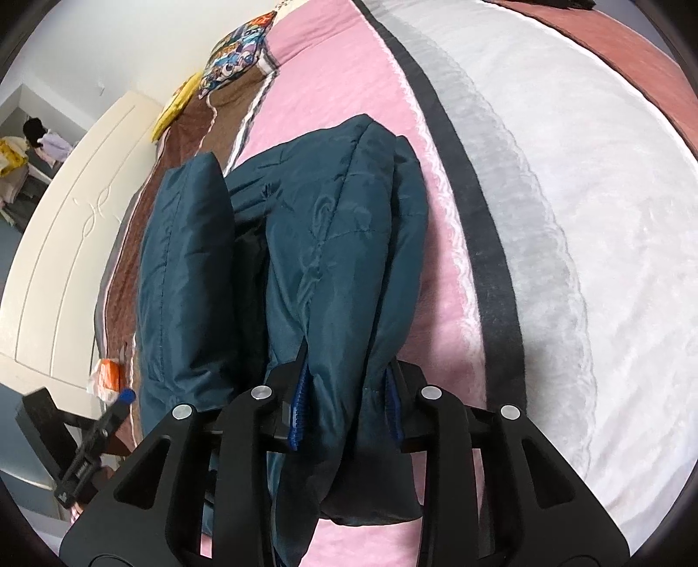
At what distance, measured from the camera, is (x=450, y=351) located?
0.575ft

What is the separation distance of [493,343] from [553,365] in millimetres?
49

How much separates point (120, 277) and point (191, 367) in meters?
0.91

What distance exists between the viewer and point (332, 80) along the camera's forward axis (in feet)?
1.47

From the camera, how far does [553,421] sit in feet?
0.39

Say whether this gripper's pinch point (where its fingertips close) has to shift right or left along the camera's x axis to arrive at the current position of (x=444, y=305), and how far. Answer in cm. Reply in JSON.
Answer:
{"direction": "right", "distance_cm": 7.0}

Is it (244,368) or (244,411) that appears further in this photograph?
(244,368)

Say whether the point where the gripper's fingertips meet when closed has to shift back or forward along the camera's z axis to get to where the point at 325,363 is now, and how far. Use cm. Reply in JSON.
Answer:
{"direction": "back", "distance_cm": 2.9}

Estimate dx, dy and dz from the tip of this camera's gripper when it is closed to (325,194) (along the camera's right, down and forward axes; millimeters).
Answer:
(-14, -86, 23)

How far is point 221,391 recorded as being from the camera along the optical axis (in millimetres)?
113

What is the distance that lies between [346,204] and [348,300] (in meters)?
0.05

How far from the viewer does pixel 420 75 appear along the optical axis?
29.6 centimetres

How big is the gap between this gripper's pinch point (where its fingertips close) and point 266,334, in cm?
5.7

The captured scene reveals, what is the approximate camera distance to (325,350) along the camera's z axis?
4.04 inches

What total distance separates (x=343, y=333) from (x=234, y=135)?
2.403 ft

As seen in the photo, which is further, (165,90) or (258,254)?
(165,90)

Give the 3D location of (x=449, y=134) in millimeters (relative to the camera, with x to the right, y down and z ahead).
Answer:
(106, -151, 236)

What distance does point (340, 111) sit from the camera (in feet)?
1.26

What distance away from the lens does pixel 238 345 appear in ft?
0.45

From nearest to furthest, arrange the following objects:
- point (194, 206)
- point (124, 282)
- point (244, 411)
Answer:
point (244, 411) → point (194, 206) → point (124, 282)

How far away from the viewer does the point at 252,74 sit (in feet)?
2.46

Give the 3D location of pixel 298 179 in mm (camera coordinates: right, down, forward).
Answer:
(-35, -69, 174)

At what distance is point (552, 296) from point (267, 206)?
21.6 centimetres

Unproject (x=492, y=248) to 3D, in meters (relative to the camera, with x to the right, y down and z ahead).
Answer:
(0.110, -0.024, 0.183)

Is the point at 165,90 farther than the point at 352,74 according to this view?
Yes

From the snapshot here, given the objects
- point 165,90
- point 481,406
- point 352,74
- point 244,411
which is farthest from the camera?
point 165,90
